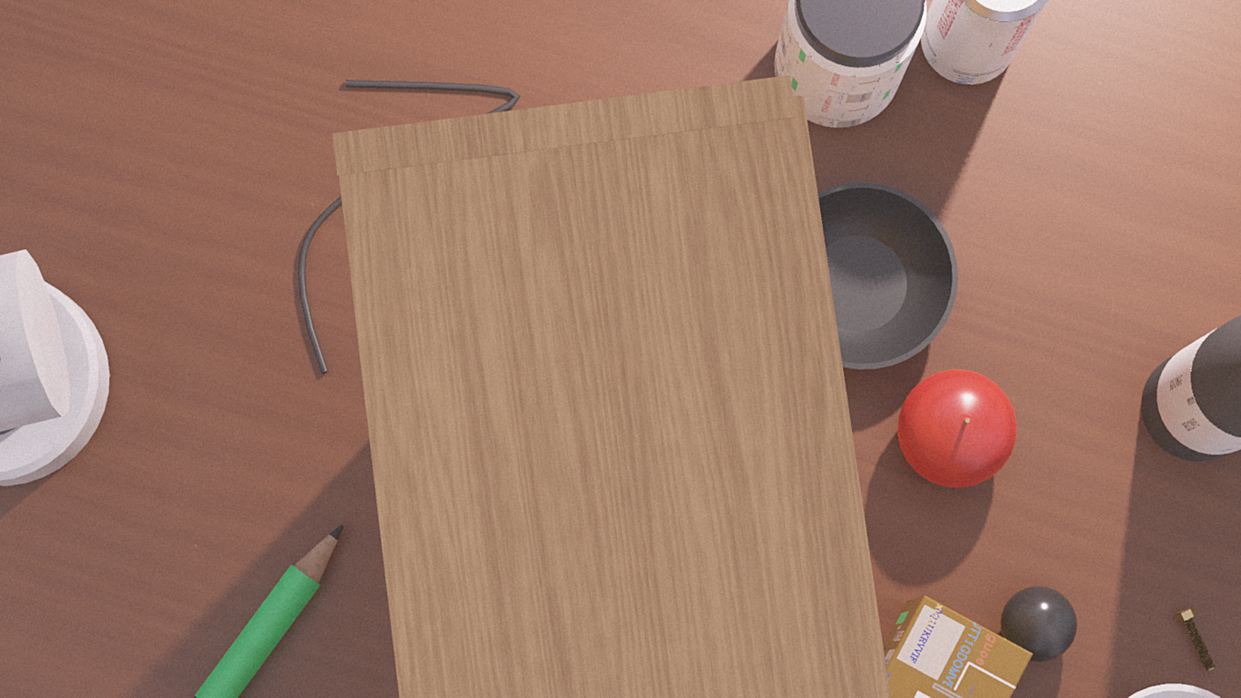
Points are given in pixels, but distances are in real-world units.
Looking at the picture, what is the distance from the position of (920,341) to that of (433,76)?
0.305m

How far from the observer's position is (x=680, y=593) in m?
0.768

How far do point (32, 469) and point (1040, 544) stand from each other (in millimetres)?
538

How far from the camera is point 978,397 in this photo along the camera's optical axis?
1.253 meters

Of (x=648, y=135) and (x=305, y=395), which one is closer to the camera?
(x=648, y=135)

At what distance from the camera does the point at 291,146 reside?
132.8 centimetres

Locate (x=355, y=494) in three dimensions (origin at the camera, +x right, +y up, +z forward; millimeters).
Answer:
(-143, -79, 1300)

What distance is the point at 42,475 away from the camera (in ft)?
4.237

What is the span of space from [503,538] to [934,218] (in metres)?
0.574

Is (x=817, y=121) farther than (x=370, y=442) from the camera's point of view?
Yes

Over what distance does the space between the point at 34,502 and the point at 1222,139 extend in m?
0.678

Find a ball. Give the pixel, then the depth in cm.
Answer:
(1040, 622), 125.1 cm

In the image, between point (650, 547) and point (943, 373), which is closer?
point (650, 547)

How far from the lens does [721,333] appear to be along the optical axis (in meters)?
0.779

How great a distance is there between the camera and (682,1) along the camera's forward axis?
4.394 feet

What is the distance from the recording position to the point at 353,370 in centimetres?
131.0

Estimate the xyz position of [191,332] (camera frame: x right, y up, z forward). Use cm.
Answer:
(-23.3, 0.9, 131.3)

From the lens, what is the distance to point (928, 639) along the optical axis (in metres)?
1.210
